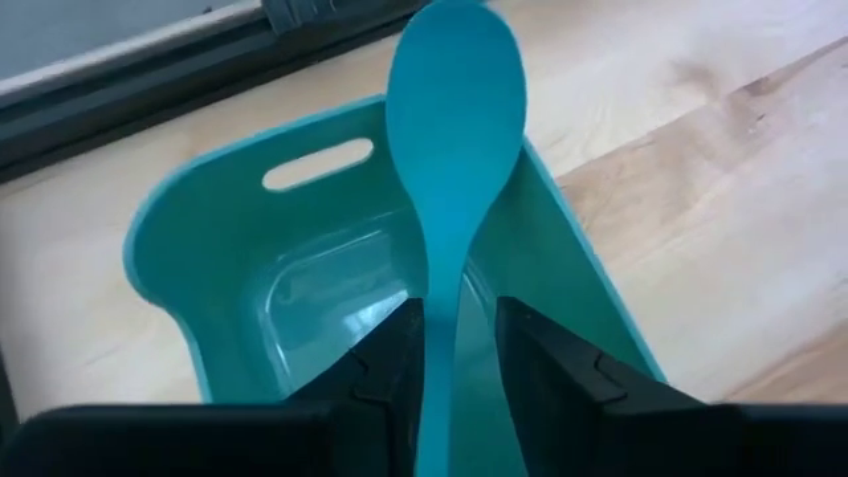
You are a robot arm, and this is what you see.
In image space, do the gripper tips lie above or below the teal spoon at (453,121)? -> below
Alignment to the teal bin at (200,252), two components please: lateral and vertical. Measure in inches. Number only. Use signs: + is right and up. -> (-2.8, 0.5)
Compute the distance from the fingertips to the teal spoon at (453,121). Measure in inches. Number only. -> 2.0
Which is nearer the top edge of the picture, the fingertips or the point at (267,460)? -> the fingertips
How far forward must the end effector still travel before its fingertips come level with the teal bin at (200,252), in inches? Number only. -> 0.5
